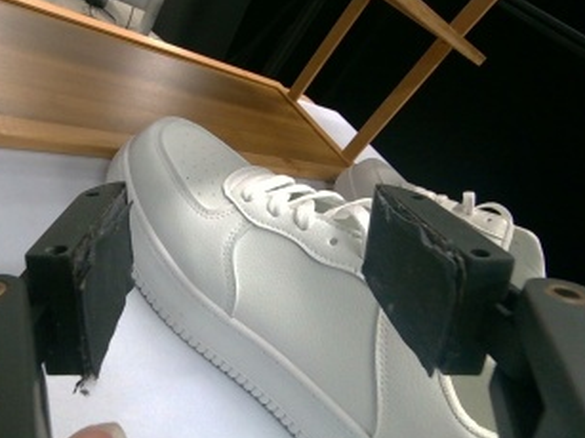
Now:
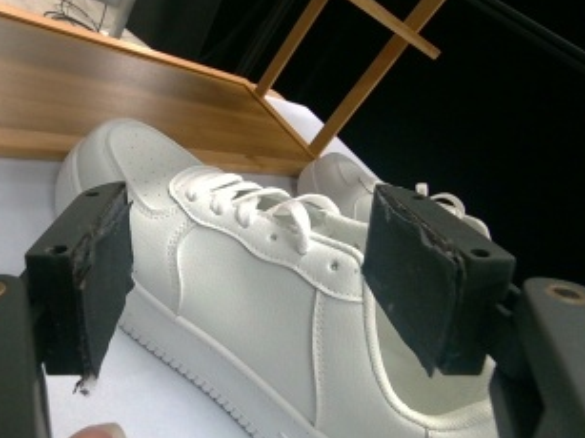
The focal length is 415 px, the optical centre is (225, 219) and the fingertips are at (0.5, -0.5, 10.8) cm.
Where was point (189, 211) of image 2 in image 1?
[245, 212]
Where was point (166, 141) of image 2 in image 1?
[216, 141]
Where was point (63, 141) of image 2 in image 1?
[111, 139]
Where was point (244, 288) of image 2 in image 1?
[303, 292]
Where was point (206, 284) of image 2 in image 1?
[263, 287]
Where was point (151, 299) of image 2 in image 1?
[204, 300]
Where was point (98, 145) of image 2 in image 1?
[151, 143]
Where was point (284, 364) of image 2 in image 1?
[344, 372]
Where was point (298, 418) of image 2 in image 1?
[354, 427]
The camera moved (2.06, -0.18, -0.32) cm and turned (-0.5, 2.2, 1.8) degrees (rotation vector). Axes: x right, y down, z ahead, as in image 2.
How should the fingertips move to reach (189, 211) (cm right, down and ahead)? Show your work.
Same point in image 1: (245, 212)
Lens distortion: small
Without the rotation = (245, 212) rotated by (0.5, -2.2, -1.8) degrees = (229, 208)
Disparity in x = 229 - 189 = 40 px
Pixels from centre = 229 - 225 = 4 px
Depth = (focal length × move right - pixels from centre × move ahead) / disparity = (415 × 2.06 - 4 × (-0.32)) / 40 = (854.9 - (-1.28)) / 40 = 856.18 / 40 = 21.4 cm
Right of the camera = (x - centre x) × depth / focal length = (189 - 225) × 21.4 / 415 = -1.9 cm
Down from the camera = (y - centre y) × depth / focal length = (211 - 219) × 21.4 / 415 = -0.4 cm
From the fingertips = (right, down, depth) - fingertips = (-1.9, -0.4, 21.4) - (0.5, -0.5, 10.8) = (-2.4, 0.1, 10.6) cm
Between the fingers? no
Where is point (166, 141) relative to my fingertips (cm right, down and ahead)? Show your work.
Same point in image 1: (216, 141)
Lens distortion: small
Without the rotation = (216, 141) rotated by (0.5, -2.2, -1.8) degrees = (197, 138)
Disparity in x = 197 - 166 = 31 px
Pixels from centre = 197 - 225 = -28 px
Depth = (focal length × move right - pixels from centre × move ahead) / disparity = (415 × 2.06 - (-28) × (-0.32)) / 31 = (854.9 - 8.96) / 31 = 845.94 / 31 = 27.3 cm
Right of the camera = (x - centre x) × depth / focal length = (166 - 225) × 27.3 / 415 = -3.9 cm
Down from the camera = (y - centre y) × depth / focal length = (141 - 219) × 27.3 / 415 = -5.1 cm
From the fingertips = (right, down, depth) - fingertips = (-3.9, -5.1, 27.3) - (0.5, -0.5, 10.8) = (-4.4, -4.6, 16.5) cm
Between the fingers? no
